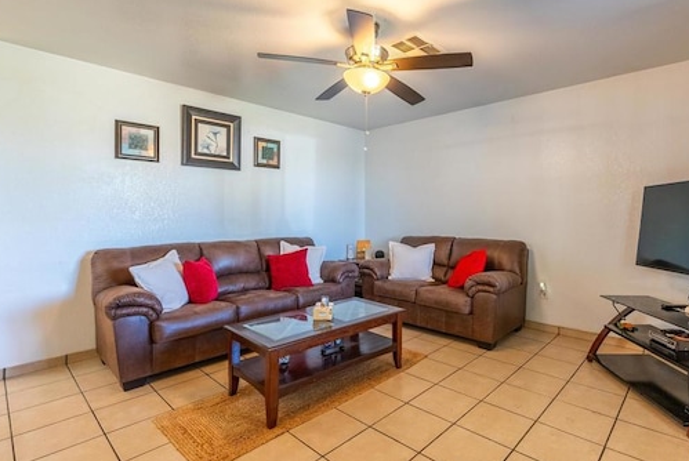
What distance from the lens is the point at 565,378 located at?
269 centimetres

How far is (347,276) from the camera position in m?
4.12

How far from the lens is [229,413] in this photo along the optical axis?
2.39 m

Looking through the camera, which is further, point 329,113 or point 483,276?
point 329,113

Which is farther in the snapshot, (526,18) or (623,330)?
(623,330)

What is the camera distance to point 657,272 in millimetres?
3000

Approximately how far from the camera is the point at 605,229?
3281 mm

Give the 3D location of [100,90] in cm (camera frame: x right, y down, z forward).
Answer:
(-212, -124, 336)

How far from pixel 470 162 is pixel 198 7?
323 centimetres

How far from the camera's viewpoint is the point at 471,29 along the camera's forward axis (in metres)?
2.41

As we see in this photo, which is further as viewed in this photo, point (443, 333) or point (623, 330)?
point (443, 333)

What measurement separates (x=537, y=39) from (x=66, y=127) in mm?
3838

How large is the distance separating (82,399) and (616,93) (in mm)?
4961

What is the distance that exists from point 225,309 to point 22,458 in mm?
1354

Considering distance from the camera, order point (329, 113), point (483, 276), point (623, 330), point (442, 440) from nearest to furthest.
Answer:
point (442, 440), point (623, 330), point (483, 276), point (329, 113)

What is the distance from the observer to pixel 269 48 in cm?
284

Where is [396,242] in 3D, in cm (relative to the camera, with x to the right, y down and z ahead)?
(74, 15, 498)

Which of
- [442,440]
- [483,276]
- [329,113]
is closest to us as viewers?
[442,440]

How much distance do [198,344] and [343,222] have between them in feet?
9.25

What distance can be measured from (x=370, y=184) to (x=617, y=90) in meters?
3.32

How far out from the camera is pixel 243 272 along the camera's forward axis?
3959mm

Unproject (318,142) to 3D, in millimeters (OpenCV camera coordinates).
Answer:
(-339, -1226, 5056)

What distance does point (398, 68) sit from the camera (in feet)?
7.71
